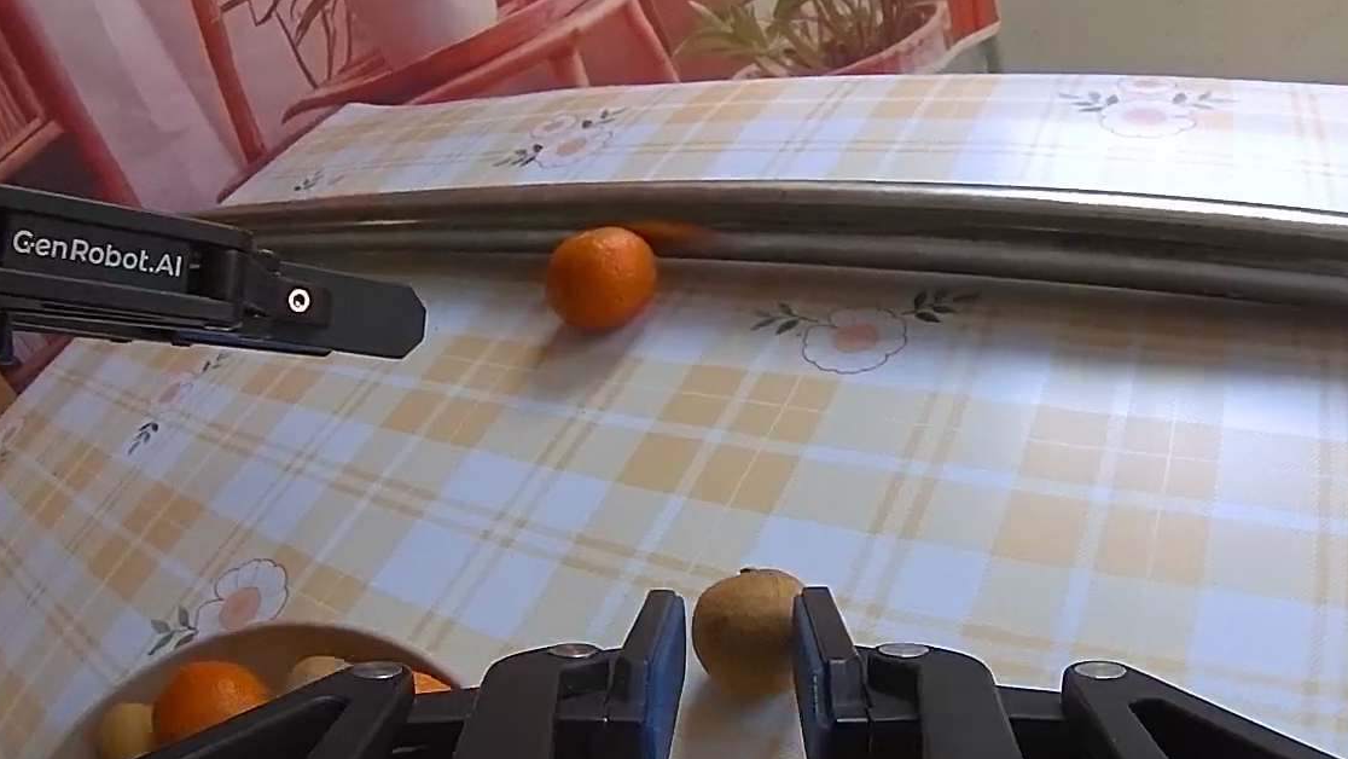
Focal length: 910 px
- closer to camera: the mandarin @ (600, 276) or the brown kiwi-like fruit @ (742, 619)?
- The nearer one is the brown kiwi-like fruit.
- Tell me if the mandarin @ (600, 276) is wider than 92 millimeters. Reply YES or NO.
- NO
